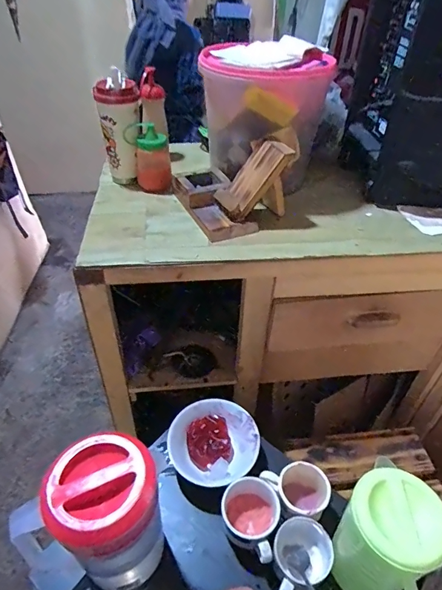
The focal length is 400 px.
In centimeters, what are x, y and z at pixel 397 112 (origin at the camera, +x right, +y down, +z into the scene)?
(33.0, -34.0, 74.1)

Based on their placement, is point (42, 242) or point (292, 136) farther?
point (42, 242)

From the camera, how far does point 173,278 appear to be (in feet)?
2.268

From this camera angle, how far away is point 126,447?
482 mm

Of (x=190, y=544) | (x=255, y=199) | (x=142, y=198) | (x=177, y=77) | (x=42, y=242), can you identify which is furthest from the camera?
(x=42, y=242)

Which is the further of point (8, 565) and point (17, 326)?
point (17, 326)

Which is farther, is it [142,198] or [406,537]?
[142,198]

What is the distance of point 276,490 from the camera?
616 mm

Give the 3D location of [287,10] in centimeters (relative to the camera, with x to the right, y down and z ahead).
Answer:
(21.8, -92.8, 129.3)

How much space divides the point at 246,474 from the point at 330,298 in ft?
1.138

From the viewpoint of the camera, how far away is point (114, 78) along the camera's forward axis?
29.87 inches

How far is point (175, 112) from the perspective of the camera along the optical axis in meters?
1.761

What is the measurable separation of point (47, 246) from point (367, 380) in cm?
206.3

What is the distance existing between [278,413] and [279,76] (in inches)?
30.02

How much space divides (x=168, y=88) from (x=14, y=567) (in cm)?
183.0

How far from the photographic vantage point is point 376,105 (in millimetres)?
793

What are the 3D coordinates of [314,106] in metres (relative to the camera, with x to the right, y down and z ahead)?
(0.175, -0.353, 0.741)

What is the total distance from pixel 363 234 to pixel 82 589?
720 millimetres

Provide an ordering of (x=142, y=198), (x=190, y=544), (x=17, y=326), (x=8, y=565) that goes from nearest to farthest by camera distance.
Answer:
(x=190, y=544) < (x=142, y=198) < (x=8, y=565) < (x=17, y=326)

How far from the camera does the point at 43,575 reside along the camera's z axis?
53.7cm

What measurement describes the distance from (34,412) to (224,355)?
1.129m

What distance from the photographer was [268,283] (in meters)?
0.708

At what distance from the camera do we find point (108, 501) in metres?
0.452
